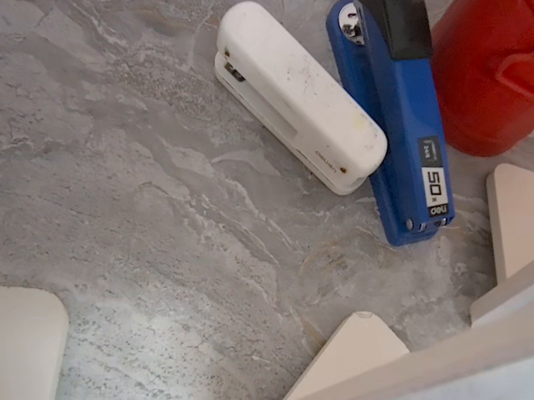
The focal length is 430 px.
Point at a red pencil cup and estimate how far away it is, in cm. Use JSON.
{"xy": [527, 49], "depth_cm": 20.3}
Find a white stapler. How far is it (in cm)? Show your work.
Pixel: (296, 93)
Edge pixels: (220, 23), (371, 173)
Size in pixels = √((371 - 220)² + (173 - 23)²) = 213 px
Physical size ≈ 10.1 cm
Depth = focal length × physical size / size in pixels = 430 × 10.1 / 213 = 20.4 cm
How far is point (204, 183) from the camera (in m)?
0.229
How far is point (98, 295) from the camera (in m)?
0.205
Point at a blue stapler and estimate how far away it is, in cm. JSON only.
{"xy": [403, 112], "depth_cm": 21.9}
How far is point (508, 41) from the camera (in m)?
0.207
